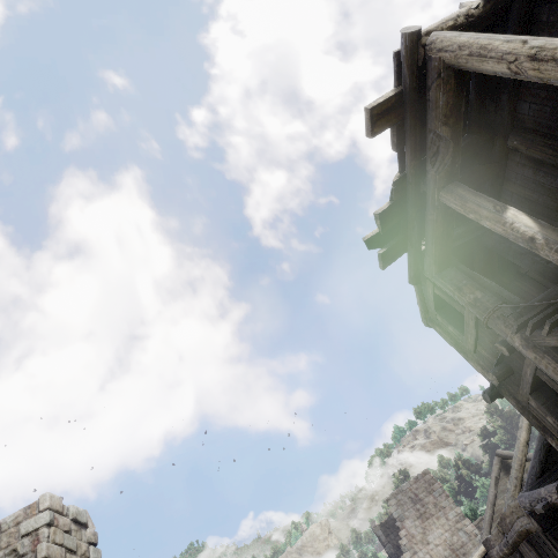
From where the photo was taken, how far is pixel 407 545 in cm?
2493

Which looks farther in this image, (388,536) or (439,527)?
(388,536)

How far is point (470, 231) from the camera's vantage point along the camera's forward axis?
28.4ft

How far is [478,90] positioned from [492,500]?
22.1 metres

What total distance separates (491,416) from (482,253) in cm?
6056

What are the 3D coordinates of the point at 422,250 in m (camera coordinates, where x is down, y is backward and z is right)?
(-0.65, -8.64, 3.43)

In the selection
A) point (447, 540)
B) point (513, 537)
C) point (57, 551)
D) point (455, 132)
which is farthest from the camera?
point (447, 540)

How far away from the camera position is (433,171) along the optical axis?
651 cm

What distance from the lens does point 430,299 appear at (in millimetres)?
9169

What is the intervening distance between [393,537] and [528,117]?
34747mm

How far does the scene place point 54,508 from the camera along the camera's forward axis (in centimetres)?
879

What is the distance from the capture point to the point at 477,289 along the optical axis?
7.40 meters

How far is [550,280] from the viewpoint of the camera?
7436mm

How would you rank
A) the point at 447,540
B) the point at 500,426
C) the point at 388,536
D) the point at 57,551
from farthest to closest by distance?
the point at 500,426 > the point at 388,536 > the point at 447,540 > the point at 57,551

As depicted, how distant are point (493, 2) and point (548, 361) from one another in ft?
19.5

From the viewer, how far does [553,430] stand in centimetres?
698

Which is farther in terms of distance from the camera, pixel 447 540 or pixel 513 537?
pixel 447 540

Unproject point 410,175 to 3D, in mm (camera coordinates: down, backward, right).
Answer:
(-1917, -6965, 2502)

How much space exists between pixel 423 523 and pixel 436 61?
100 ft

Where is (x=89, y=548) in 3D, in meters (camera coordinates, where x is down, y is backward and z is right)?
(6.98, -9.34, -4.85)

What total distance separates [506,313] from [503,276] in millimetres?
4066

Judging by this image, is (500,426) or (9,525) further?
(500,426)

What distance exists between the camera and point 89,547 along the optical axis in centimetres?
935
